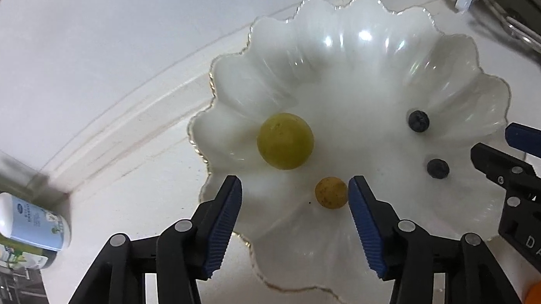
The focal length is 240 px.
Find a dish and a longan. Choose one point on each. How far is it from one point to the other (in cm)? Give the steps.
Dish: at (374, 43), depth ≈ 24.0 cm
Longan: at (331, 192), depth ≈ 17.8 cm
Offset across the image ≈ 15.2 cm
Depth offset = 24.0 − 17.8 = 6.2 cm
Straight-line distance = √(offset across the image² + depth offset²) = √(15.2² + 6.2²) = 16.4 cm
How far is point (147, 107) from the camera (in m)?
0.225
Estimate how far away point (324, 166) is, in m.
0.209
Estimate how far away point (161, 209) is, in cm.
21.0
